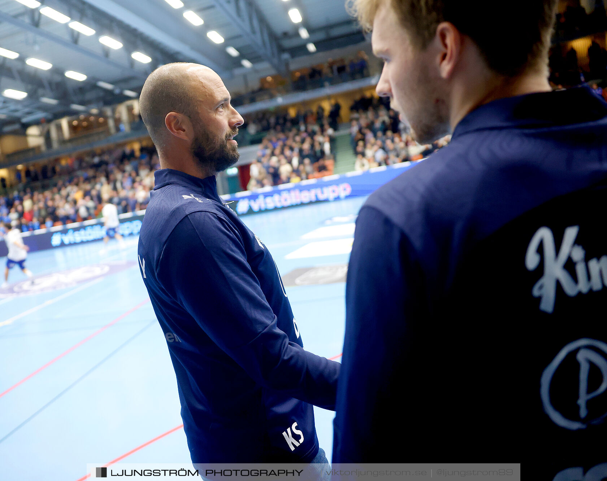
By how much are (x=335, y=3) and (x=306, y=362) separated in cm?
2326

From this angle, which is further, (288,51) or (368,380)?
(288,51)

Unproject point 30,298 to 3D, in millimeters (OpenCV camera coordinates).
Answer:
(-5932, 1270, 9234)

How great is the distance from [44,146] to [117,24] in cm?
1596

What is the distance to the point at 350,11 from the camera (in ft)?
3.39

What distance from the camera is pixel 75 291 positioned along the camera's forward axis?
9133mm

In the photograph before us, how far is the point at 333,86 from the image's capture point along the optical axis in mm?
23906

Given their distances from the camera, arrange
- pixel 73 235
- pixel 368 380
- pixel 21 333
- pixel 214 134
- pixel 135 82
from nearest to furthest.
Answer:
pixel 368 380 → pixel 214 134 → pixel 21 333 → pixel 73 235 → pixel 135 82

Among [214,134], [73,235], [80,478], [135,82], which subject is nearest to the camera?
[214,134]

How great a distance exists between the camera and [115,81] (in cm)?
2611

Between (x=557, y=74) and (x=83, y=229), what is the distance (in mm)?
21828

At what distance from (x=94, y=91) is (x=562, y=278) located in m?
31.6

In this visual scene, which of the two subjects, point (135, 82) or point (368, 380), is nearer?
point (368, 380)

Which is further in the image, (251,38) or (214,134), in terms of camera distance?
(251,38)

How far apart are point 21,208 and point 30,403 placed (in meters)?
24.6

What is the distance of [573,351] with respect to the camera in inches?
26.2

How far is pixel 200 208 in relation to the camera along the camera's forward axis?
1.34 meters

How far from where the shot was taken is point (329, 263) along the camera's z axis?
24.4 ft

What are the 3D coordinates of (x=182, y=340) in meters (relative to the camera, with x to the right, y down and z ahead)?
(-0.41, 0.34, 1.43)

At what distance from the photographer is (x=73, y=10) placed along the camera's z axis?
14703 millimetres

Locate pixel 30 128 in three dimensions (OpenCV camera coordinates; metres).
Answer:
(-19.81, -8.15, 30.88)

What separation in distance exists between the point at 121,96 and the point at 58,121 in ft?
19.6

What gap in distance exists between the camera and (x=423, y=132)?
32.0 inches
